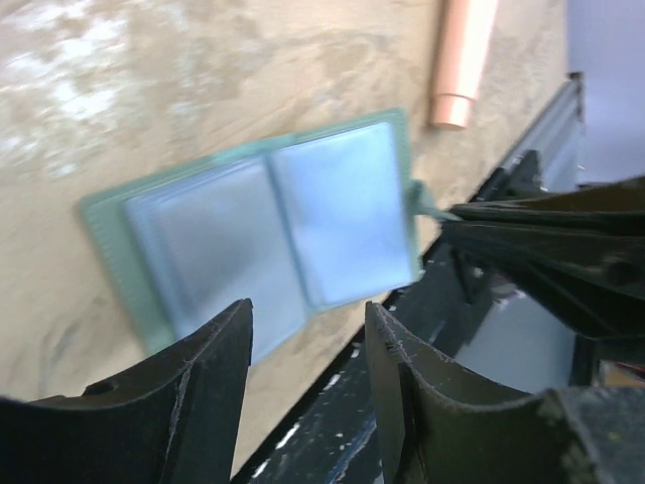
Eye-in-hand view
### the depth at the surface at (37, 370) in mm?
Close to 141 millimeters.

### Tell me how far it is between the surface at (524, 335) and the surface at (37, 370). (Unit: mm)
Just about 526 millimeters.

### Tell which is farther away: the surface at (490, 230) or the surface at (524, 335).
That's the surface at (524, 335).

